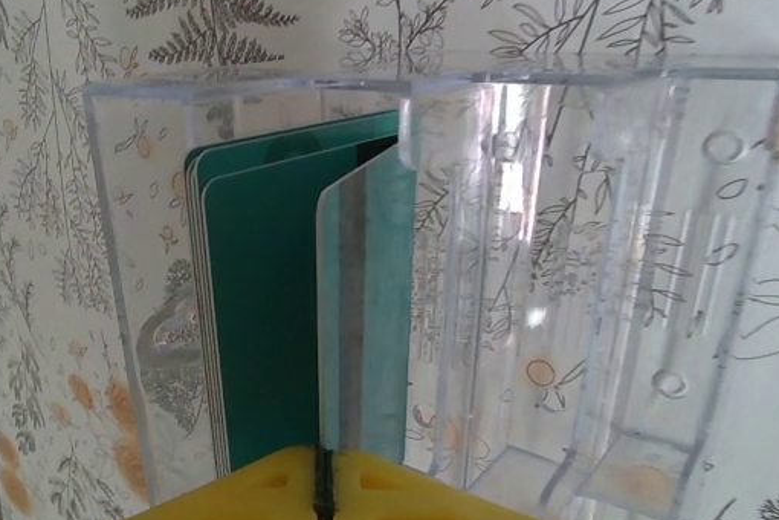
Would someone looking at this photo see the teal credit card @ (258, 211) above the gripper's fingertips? Yes.
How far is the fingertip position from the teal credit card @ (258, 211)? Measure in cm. Approximately 4 centimetres.
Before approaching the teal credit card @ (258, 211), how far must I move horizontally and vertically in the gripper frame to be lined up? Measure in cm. 1 centimetre to the left, then 4 centimetres up.
